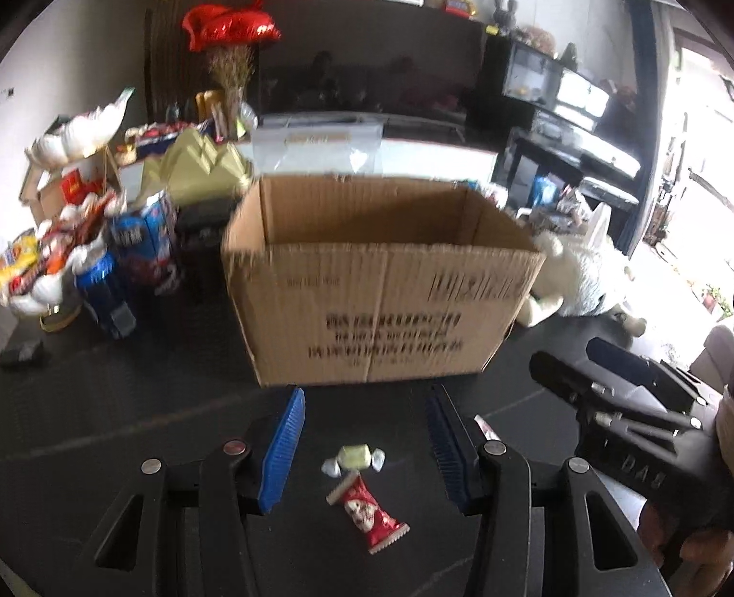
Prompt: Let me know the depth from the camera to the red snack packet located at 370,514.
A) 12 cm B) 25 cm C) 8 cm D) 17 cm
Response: D

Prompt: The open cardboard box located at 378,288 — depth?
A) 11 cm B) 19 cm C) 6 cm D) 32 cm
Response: B

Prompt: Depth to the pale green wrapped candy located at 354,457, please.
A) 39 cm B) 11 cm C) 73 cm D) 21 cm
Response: D

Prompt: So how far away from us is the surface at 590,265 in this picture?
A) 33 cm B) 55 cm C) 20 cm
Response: A

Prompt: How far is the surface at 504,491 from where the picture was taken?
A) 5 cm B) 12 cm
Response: A

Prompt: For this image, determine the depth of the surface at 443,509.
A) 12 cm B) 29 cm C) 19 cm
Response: C

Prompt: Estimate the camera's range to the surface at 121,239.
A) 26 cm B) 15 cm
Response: A

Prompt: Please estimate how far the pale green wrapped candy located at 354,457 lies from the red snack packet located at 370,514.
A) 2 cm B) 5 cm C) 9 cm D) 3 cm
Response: B

